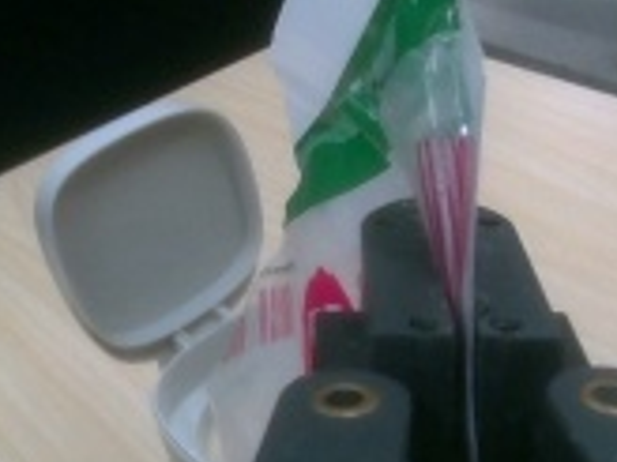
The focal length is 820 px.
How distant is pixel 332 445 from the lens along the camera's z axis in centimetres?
6.5

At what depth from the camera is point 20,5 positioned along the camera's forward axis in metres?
0.793

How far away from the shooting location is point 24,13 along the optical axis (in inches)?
31.41

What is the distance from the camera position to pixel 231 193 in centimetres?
29.0

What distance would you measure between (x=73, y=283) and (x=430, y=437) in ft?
0.645

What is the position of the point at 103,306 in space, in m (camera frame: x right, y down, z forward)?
(-0.065, 0.024, 0.266)

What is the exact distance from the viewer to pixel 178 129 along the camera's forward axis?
10.33 inches

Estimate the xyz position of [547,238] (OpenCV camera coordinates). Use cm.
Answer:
(13.6, 0.4, 45.8)

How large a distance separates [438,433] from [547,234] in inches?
15.87

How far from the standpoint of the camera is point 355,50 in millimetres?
124

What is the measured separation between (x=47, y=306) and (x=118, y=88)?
46.1cm

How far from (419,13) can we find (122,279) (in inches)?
7.19

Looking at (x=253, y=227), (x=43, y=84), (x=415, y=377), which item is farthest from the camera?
(x=43, y=84)

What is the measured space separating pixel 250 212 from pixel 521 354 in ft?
0.742

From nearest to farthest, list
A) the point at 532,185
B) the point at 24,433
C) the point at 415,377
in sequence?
1. the point at 415,377
2. the point at 24,433
3. the point at 532,185

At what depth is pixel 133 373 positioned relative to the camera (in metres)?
0.424

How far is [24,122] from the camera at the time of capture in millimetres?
838

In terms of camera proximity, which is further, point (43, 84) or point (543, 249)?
point (43, 84)

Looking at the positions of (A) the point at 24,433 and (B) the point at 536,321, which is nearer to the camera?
(B) the point at 536,321

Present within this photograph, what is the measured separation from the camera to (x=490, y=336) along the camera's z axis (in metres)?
0.078

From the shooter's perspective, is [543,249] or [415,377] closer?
[415,377]

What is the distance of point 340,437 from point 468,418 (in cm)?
1.8

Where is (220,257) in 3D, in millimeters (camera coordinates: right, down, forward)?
(-31, 9, 297)
